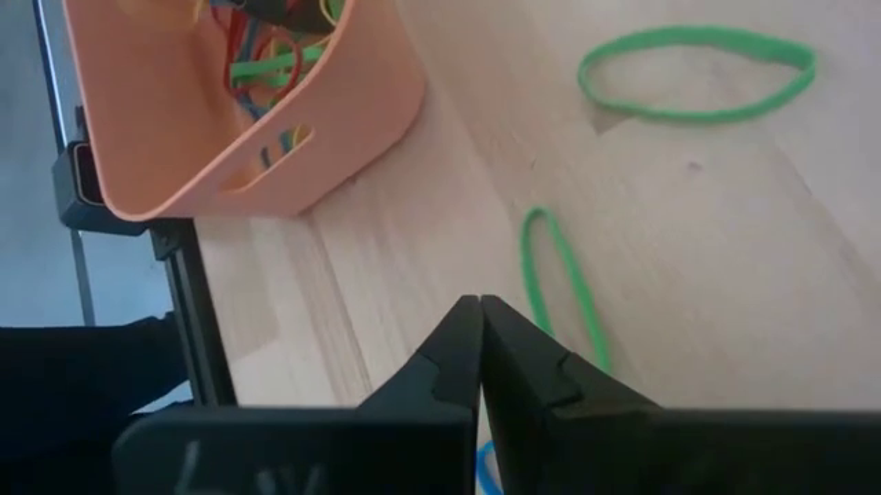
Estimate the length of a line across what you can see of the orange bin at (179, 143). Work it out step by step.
True size ~ 15.6 cm
Edges: (86, 110), (417, 110)
Size in the image = 417 - 86 = 331 px
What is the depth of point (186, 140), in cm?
24.2
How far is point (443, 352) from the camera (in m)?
0.075
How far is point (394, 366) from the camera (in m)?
0.207
